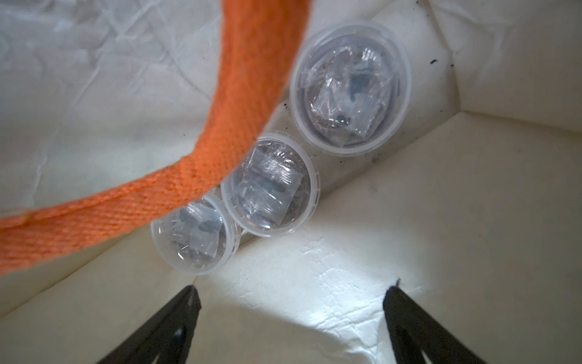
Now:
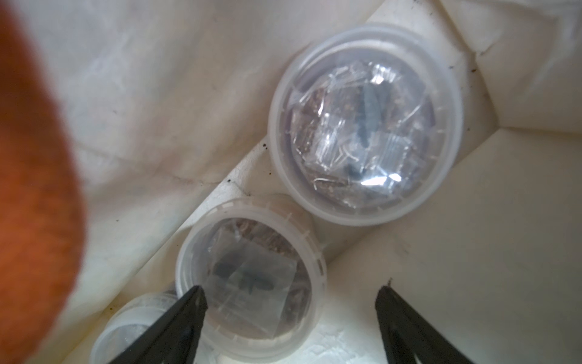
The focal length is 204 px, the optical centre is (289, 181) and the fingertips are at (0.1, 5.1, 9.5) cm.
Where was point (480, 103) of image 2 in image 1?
[452, 91]
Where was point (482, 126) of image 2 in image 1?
[450, 109]
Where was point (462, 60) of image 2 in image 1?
[445, 56]
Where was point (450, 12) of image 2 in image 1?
[437, 17]
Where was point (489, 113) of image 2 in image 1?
[456, 100]
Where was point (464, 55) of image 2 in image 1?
[446, 52]
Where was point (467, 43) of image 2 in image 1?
[447, 43]
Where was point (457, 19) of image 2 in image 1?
[441, 23]
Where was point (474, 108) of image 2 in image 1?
[448, 95]
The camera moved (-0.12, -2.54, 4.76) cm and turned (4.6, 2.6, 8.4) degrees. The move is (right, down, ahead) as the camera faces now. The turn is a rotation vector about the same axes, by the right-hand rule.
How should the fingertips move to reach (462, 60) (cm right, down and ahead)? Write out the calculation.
Same point in image 1: (445, 56)
Lens distortion: small
Corrected for the turn = (445, 56) rotated by (-4.6, -2.6, -8.4) degrees = (407, 62)
Disparity in x = 407 - 462 = -55 px
Pixels from centre = 407 - 289 = 118 px
Depth = (focal length × move right - pixels from centre × move ahead) / disparity = (204 × (-0.12) - 118 × 4.76) / (-55) = (-24.48 - 561.68) / (-55) = -586.16 / (-55) = 10.7 cm
Right of the camera ≈ 9.1 cm
Down from the camera ≈ -5.9 cm
Offset = (right, down, depth) - fingertips = (9.1, -5.9, 10.7) - (0.1, 5.1, 9.5) = (9.0, -11.0, 1.2) cm
Would the fingertips close on that exact spot? no
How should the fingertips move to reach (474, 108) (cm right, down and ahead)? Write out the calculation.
Same point in image 1: (448, 95)
Lens distortion: small
Corrected for the turn = (448, 95) rotated by (-4.6, -2.6, -8.4) degrees = (417, 96)
Disparity in x = 417 - 474 = -57 px
Pixels from centre = 417 - 289 = 128 px
Depth = (focal length × move right - pixels from centre × move ahead) / disparity = (204 × (-0.12) - 128 × 4.76) / (-57) = (-24.48 - 609.28) / (-57) = -633.76 / (-57) = 11.1 cm
Right of the camera ≈ 10.1 cm
Down from the camera ≈ -3.7 cm
Offset = (right, down, depth) - fingertips = (10.1, -3.7, 11.1) - (0.1, 5.1, 9.5) = (10.0, -8.8, 1.6) cm
Would the fingertips close on that exact spot? no
